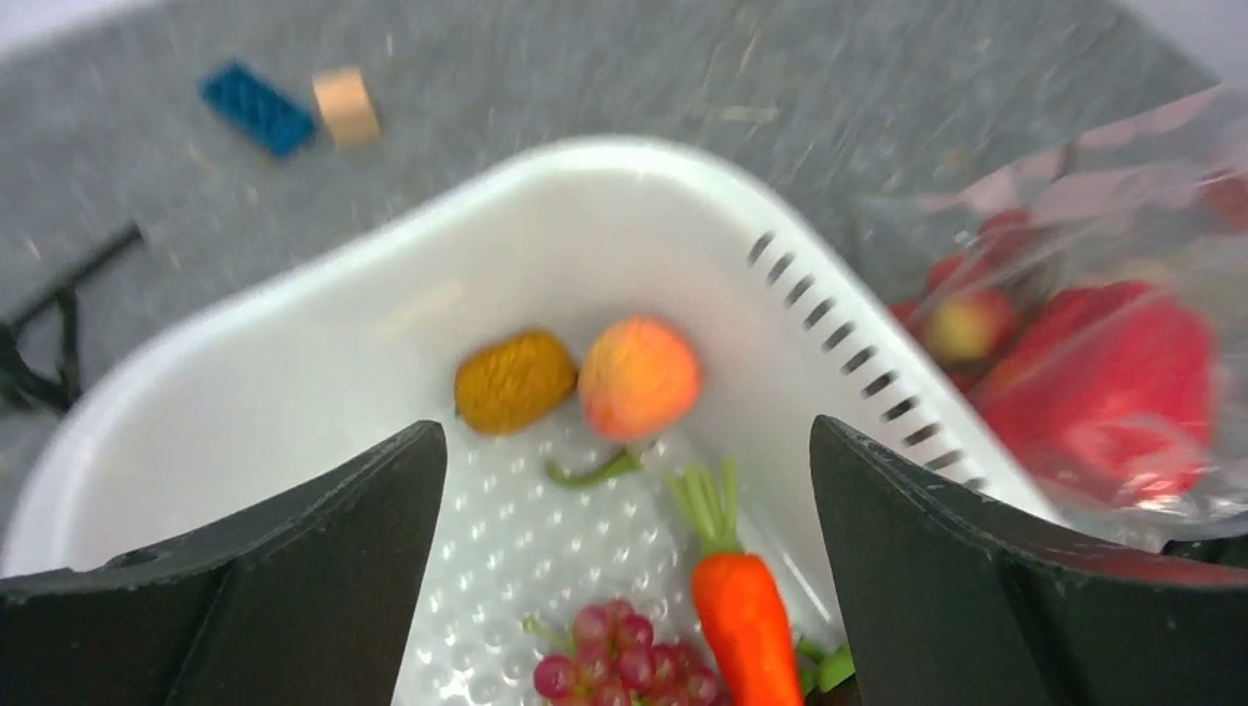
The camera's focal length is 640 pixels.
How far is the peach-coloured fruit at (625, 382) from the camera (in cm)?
32.5
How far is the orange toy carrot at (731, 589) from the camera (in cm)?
30.1
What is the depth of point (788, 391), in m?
0.284
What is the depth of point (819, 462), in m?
0.139
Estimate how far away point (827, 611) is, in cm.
33.8
